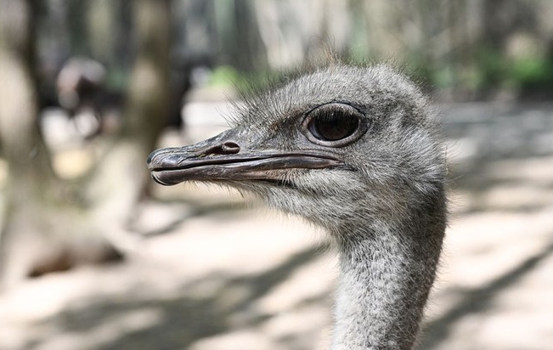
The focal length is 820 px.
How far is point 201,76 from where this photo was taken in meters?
24.9

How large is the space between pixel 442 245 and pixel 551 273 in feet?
11.6

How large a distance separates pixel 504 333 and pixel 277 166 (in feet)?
9.61

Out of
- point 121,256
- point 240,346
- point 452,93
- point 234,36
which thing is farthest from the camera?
point 234,36

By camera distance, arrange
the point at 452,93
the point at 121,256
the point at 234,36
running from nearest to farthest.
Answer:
the point at 121,256
the point at 452,93
the point at 234,36

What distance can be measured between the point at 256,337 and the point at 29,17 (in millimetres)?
2676

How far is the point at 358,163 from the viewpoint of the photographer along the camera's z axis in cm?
201

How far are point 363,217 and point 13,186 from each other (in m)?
4.25

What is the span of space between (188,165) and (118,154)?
16.5 feet

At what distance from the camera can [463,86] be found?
17507mm

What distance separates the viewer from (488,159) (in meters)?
9.37

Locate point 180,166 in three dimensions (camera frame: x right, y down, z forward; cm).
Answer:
(-23, -2, 197)

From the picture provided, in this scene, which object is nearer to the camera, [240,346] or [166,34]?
[240,346]

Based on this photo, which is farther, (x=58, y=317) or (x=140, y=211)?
(x=140, y=211)

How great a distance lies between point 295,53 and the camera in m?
21.7

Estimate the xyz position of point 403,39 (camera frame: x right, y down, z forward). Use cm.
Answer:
(304, -324, 1950)

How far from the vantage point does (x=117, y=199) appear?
22.3 ft

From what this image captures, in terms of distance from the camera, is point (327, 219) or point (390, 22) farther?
point (390, 22)

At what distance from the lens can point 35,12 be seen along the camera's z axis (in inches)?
223

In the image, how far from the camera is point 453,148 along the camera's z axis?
268 centimetres

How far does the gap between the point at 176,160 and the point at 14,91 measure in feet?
13.0

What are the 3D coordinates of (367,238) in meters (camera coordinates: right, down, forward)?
(0.23, 0.16, 2.02)

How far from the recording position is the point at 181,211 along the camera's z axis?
7783mm
